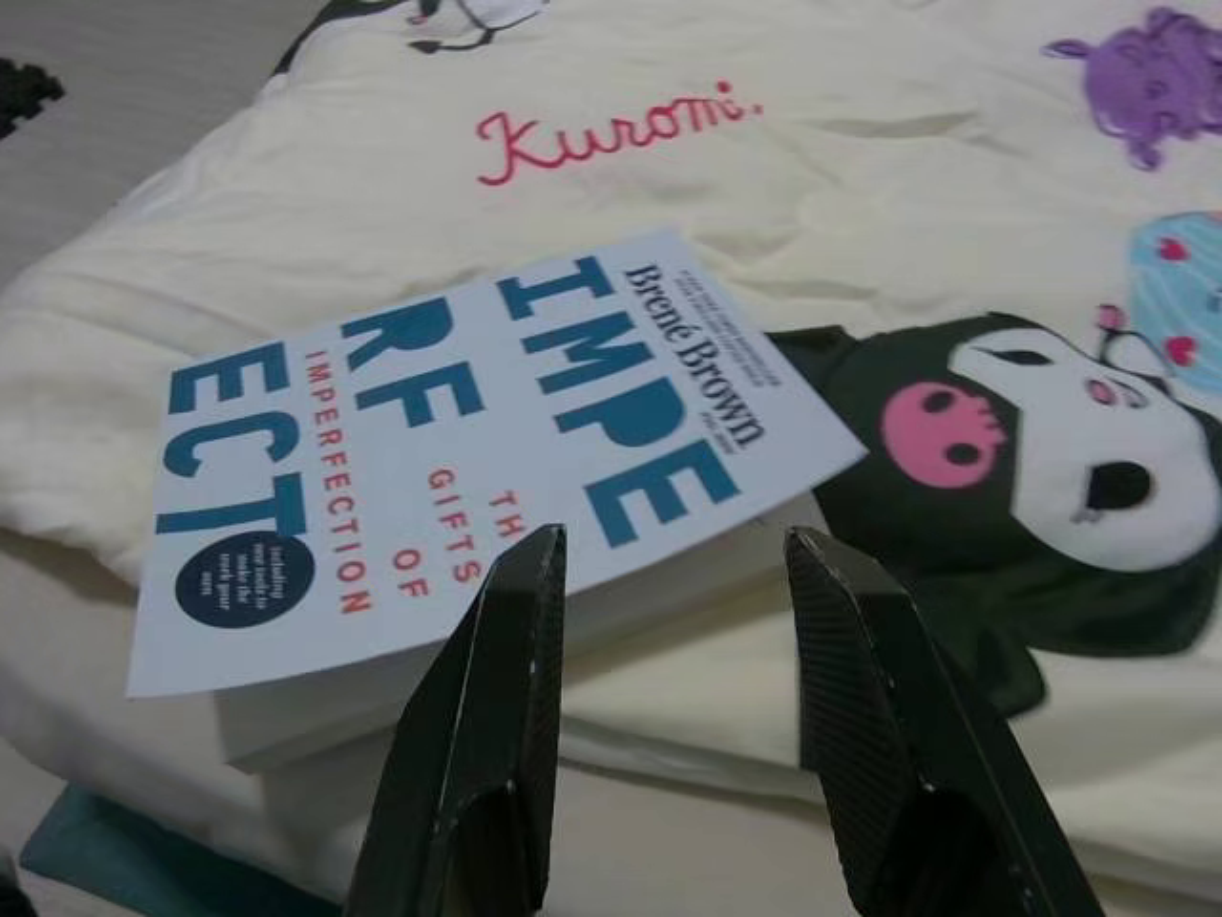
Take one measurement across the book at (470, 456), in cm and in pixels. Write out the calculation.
Real size ≈ 19.1 cm
Edges: (150, 553), (788, 361)
Size in the image = sqrt((788 - 150)^2 + (553 - 361)^2) = 666 px
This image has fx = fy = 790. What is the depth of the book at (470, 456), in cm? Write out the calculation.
Distance from the camera = focal length * real size / size in the image = 790 * 19.1 / 666 = 22.7 cm
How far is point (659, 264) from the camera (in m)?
0.293
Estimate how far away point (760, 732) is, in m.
0.220
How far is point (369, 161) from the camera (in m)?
0.337
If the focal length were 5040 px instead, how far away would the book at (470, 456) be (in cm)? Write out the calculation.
Distance from the camera = focal length * real size / size in the image = 5040 * 19.1 / 666 = 144.5 cm
